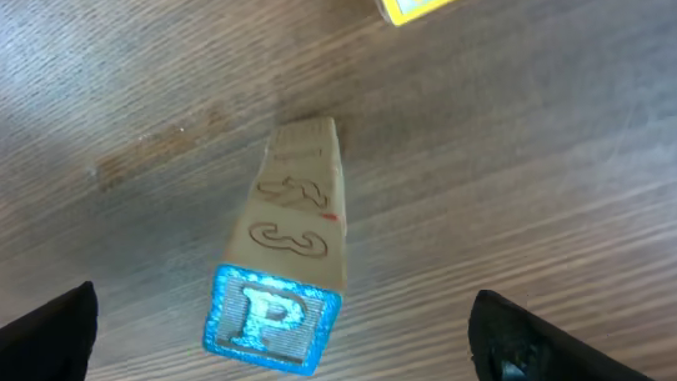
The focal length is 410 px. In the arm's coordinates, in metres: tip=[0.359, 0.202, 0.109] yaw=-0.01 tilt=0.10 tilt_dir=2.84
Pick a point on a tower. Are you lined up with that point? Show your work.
Tower: pixel (296, 204)
Where the gripper would land: (282, 309)
Gap right in the image: about 0.001 m
Gap up in the image: about 0.008 m
Image right, in the arm's axes = (cos(yaw), sin(yaw)) = (cos(-0.01), sin(-0.01)) = (1.000, -0.010)
Image up, in the arm's axes = (-sin(yaw), cos(yaw)) = (0.010, 1.000)
Move = gap right * image right + gap up * image up = 0.001 * (1.000, -0.010) + 0.008 * (0.010, 1.000) = (0.001, 0.008) m
New position = tip + move = (0.359, 0.202) + (0.001, 0.008) = (0.360, 0.210) m
Distance to move = sqrt(0.001^2 + 0.008^2) = 0.008 m
Lined up (within 0.02 m)? 0.008 < 0.02, so yes
